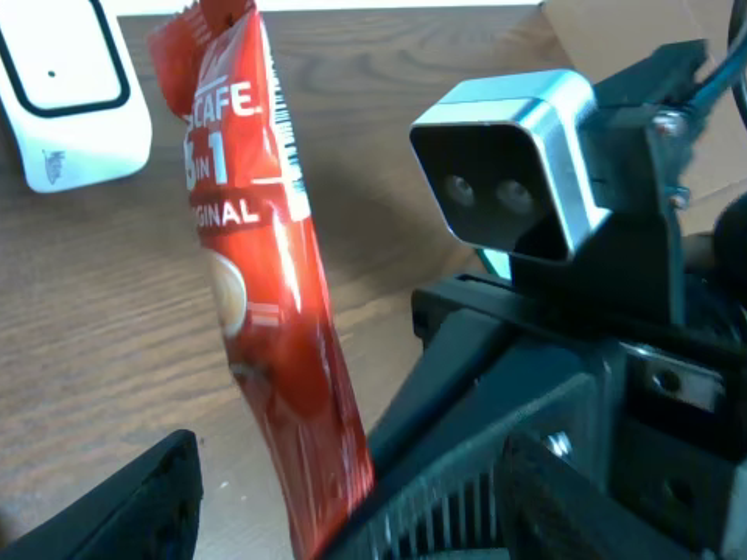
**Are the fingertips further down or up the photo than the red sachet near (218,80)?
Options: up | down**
down

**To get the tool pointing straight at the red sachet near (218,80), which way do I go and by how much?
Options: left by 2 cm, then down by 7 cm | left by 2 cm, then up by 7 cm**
left by 2 cm, then up by 7 cm

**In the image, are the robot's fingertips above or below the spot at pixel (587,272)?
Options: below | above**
below

